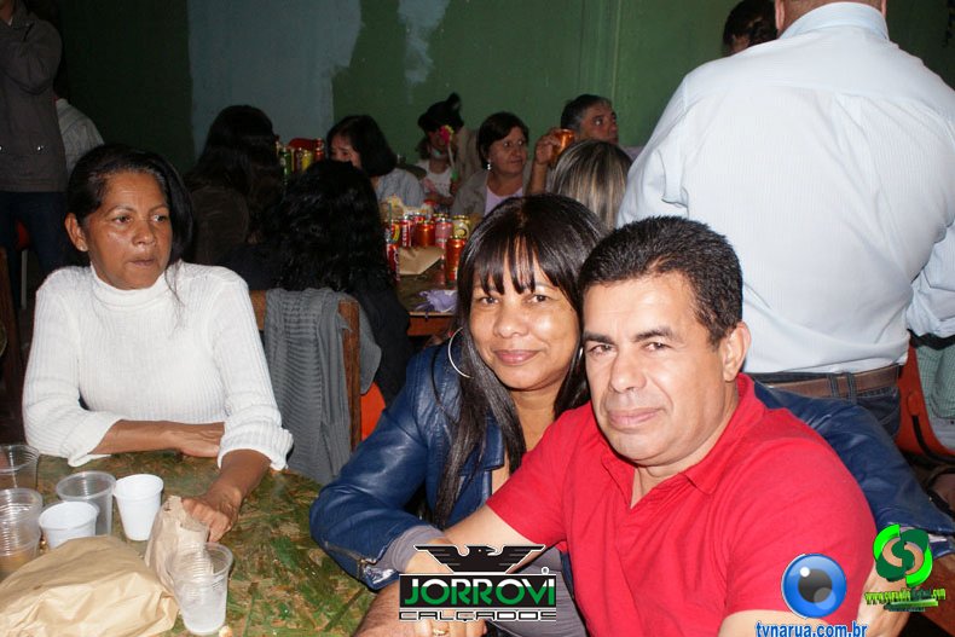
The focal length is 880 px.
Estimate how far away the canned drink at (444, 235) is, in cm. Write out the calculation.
Opposite edges: (443, 218), (442, 249)
Physical span: about 12.1 cm
Apparent span = sqrt((443 - 442)^2 + (249 - 218)^2) = 31 px
Distance = focal length * physical span / apparent span = 880 * 12.1 / 31 = 343.5 cm
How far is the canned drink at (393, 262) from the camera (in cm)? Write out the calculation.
Opposite edges: (393, 242), (393, 278)
Physical span: about 11.3 cm
Apparent span = 278 - 242 = 36 px
Distance = focal length * physical span / apparent span = 880 * 11.3 / 36 = 276.2 cm
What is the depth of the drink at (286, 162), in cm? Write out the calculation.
Opposite edges: (285, 146), (285, 179)
Physical span: about 16.1 cm
Apparent span = 179 - 146 = 33 px
Distance = focal length * physical span / apparent span = 880 * 16.1 / 33 = 429.3 cm
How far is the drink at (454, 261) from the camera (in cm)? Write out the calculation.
Opposite edges: (458, 238), (446, 283)
Physical span: about 15.5 cm
Apparent span = sqrt((458 - 446)^2 + (283 - 238)^2) = 47 px
Distance = focal length * physical span / apparent span = 880 * 15.5 / 47 = 290.2 cm
